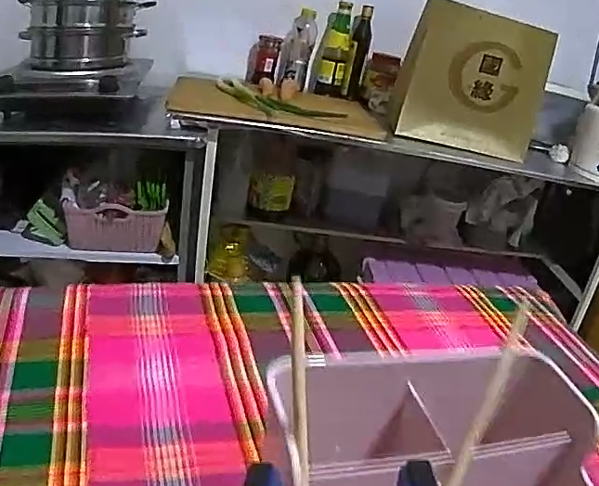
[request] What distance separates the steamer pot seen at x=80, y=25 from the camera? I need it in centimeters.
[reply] 108.8 cm
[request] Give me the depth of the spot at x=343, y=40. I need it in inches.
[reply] 56.7 in
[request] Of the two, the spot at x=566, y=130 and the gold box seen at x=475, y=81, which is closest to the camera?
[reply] the gold box seen at x=475, y=81
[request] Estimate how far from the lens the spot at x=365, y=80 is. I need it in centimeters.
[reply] 148.1 cm
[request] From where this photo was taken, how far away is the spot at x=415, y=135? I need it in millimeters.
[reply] 1193 mm
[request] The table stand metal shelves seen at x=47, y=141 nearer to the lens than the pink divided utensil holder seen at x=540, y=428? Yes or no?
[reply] no
